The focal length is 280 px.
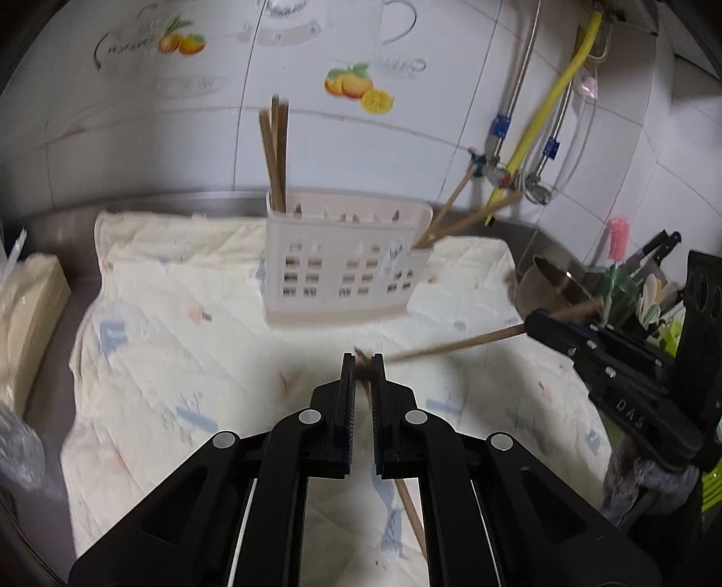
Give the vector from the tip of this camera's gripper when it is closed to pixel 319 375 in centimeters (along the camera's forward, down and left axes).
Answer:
(14.8, 5.3, 4.6)

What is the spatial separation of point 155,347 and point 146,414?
8.1cm

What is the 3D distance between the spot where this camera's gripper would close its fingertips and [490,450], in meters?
0.079

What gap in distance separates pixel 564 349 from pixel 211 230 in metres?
0.373

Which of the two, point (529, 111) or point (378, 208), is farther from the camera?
point (529, 111)

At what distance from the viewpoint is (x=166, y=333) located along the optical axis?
0.255 m

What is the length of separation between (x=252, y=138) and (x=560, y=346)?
1.251 feet

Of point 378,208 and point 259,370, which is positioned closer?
point 259,370

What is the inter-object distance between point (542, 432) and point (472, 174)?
0.418 meters

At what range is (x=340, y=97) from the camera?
0.294 metres

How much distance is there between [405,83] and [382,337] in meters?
0.347

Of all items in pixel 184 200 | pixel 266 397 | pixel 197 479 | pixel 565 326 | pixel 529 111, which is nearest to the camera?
pixel 197 479

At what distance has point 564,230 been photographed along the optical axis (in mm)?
510

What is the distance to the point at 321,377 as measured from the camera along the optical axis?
0.277m

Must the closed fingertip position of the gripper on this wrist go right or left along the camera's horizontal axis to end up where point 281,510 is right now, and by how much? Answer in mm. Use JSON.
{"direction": "left", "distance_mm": 18}

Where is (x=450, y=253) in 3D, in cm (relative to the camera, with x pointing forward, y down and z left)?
(48.4, -6.8, -15.6)

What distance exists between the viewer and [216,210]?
1.019 feet

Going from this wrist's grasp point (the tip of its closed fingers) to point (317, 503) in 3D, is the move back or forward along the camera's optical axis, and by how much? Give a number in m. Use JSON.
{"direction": "forward", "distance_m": 0.046}

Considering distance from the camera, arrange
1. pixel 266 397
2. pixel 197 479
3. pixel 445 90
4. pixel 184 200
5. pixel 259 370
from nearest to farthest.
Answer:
1. pixel 197 479
2. pixel 266 397
3. pixel 259 370
4. pixel 184 200
5. pixel 445 90

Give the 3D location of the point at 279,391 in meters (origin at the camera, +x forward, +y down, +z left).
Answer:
(0.252, 0.098, 0.083)

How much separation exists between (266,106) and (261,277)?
228mm

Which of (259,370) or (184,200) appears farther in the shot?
(184,200)

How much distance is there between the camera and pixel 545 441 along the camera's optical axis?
0.834 feet

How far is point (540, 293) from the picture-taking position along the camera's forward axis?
394 mm

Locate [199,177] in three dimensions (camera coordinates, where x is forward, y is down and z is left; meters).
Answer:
(0.300, -0.151, 0.217)

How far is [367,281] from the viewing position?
0.310 metres

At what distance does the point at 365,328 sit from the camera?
0.347 meters
